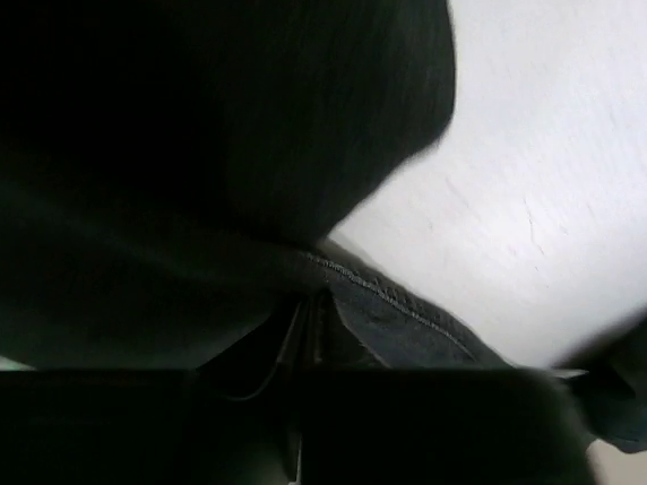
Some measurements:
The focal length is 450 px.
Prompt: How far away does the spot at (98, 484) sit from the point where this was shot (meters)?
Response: Approximately 0.030 meters.

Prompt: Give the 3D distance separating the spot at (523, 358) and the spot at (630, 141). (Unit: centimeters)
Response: It's about 22.8 centimeters.

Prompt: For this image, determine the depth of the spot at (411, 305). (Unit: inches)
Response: Around 7.7 inches.

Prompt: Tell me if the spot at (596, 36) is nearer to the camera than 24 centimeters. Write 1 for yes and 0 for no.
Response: 1

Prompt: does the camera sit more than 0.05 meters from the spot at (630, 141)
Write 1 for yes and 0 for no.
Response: 1

